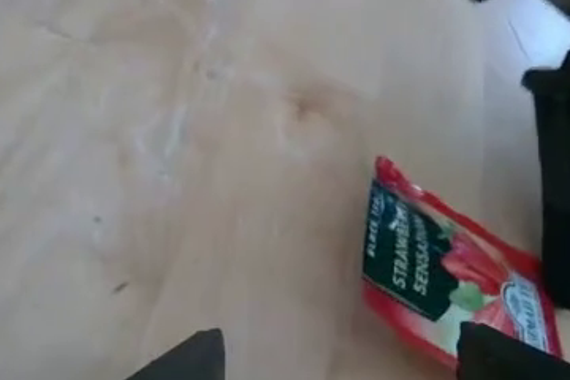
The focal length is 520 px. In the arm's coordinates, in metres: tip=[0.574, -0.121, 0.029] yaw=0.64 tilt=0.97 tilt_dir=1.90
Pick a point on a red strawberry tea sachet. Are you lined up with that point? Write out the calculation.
Red strawberry tea sachet: pixel (448, 276)
Spot straight below the gripper: (291, 372)
Offset right in the image: about 0.043 m
Offset up in the image: about 0.029 m
Image right, in the arm's axes = (cos(yaw), sin(yaw)) = (cos(0.64), sin(0.64)) = (0.802, 0.597)
Image up, in the arm's axes = (-sin(yaw), cos(yaw)) = (-0.597, 0.802)
Move = offset right * image right + offset up * image up = 0.043 * (0.802, 0.597) + 0.029 * (-0.597, 0.802) = (0.017, 0.049) m
Target = tip + move = (0.574, -0.121) + (0.017, 0.049) = (0.591, -0.072) m
Length of the move = sqrt(0.017^2 + 0.049^2) = 0.052 m
Lined up (within 0.02 m)? 0.052 >= 0.02, so no
